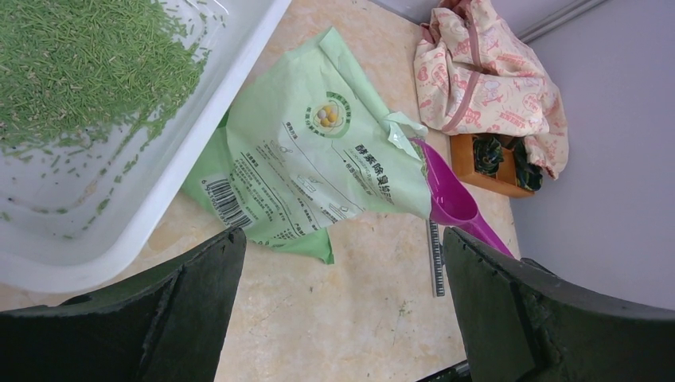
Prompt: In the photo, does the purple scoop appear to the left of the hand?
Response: no

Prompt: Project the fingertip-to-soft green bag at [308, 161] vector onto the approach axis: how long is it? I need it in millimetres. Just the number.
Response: 157

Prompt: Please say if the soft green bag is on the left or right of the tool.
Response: left

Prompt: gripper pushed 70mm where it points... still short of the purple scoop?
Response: yes

